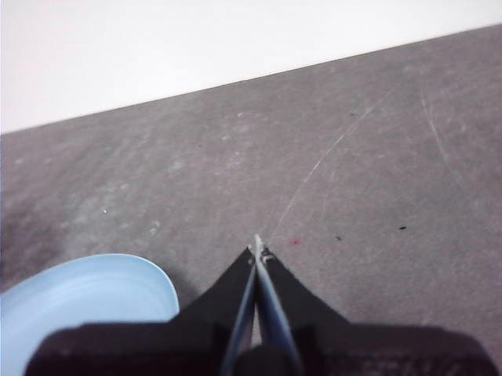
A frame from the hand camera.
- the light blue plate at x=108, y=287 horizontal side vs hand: left
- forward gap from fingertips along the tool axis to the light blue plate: 14.0 cm
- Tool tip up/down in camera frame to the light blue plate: down
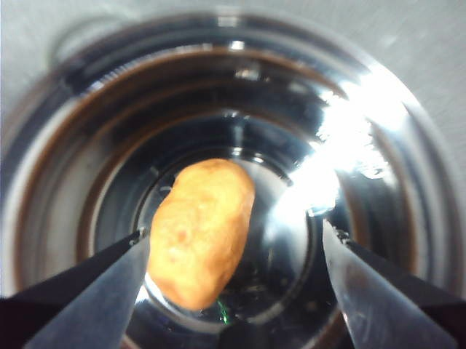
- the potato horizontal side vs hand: left
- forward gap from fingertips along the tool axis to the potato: 4.3 cm
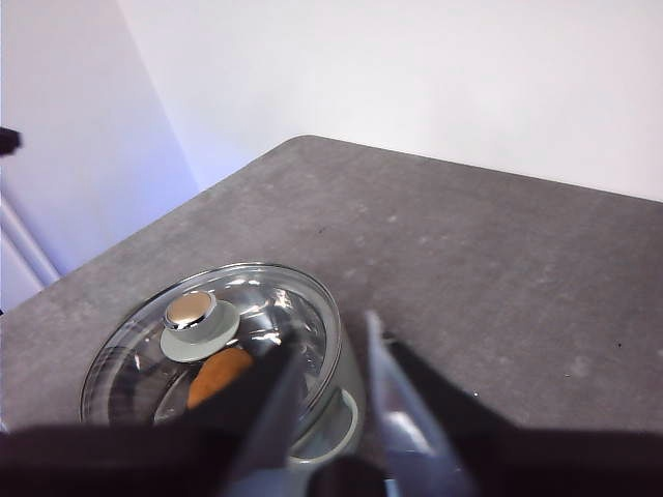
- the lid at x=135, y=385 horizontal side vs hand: left
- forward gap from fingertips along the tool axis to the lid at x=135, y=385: 26.5 cm
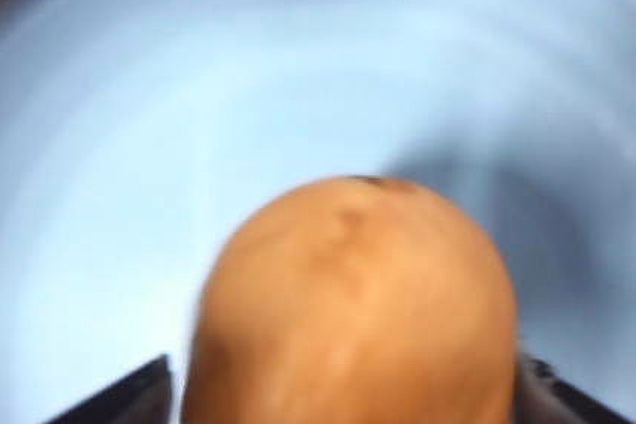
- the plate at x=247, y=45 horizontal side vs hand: left
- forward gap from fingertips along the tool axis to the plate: 4.2 cm
